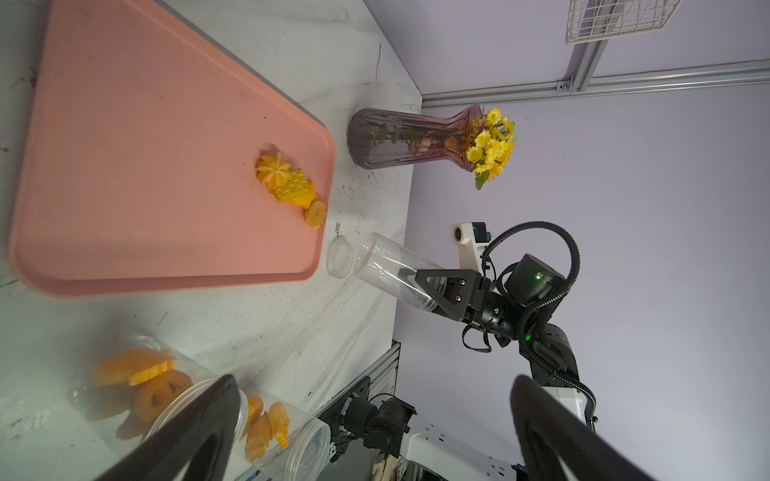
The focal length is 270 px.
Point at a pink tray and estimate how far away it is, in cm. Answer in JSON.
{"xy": [145, 209], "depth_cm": 23.4}
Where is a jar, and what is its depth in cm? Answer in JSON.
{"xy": [126, 411], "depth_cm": 19.3}
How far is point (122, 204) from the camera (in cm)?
22.0
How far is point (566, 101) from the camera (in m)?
0.686
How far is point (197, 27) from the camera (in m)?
0.255
